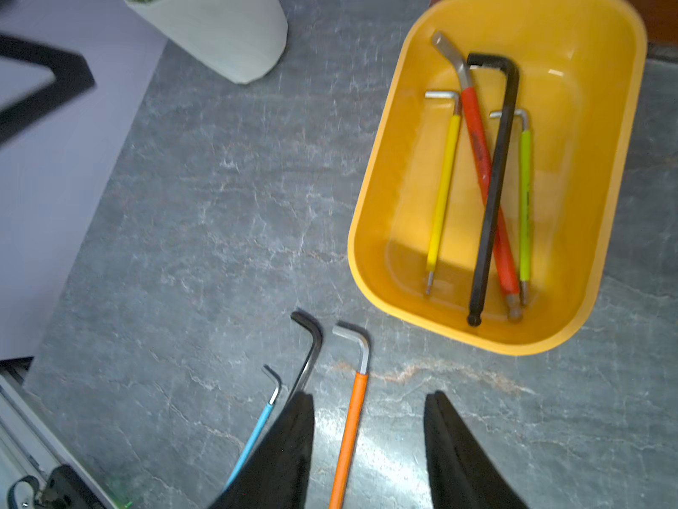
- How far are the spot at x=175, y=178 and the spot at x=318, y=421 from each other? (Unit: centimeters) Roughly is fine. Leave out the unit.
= 34
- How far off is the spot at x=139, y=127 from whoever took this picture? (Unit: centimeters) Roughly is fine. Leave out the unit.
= 46
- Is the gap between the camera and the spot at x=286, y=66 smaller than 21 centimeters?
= No.
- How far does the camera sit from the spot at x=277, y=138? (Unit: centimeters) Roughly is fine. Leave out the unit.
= 35
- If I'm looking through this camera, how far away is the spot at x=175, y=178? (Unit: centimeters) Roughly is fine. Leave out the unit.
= 41
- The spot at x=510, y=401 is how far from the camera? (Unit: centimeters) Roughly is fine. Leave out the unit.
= 22
